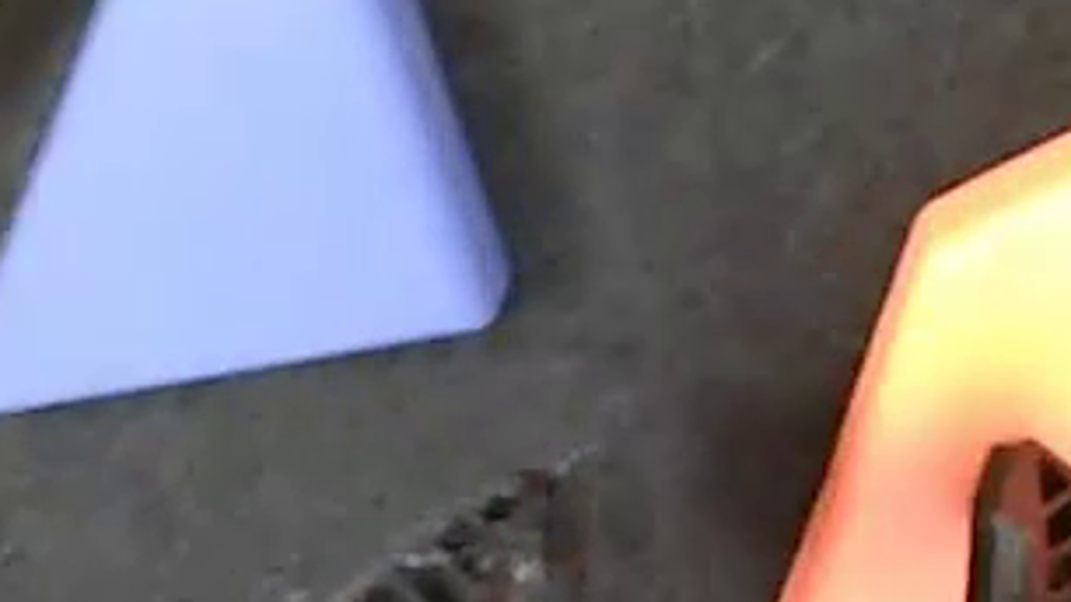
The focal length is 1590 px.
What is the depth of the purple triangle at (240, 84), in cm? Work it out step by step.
True size ~ 2.9 cm
Edge pixels: (89, 24), (473, 176)
Size in pixels = sqrt((473 - 89)**2 + (176 - 24)**2) = 413 px
Distance = focal length * true size / size in pixels = 1590 * 2.9 / 413 = 11.2 cm
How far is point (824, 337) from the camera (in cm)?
12.6
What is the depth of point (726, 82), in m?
0.116
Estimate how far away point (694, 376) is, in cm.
12.9
